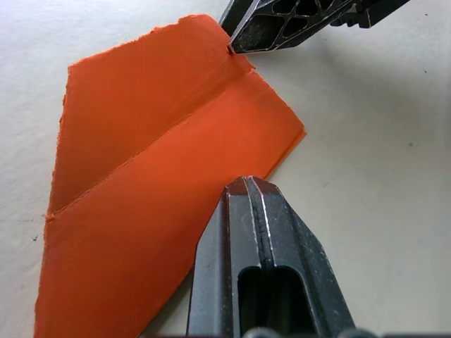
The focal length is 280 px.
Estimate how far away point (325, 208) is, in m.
0.11
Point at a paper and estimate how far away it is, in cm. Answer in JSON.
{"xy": [170, 116], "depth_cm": 10.6}
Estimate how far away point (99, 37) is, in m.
0.14
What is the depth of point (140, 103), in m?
0.10
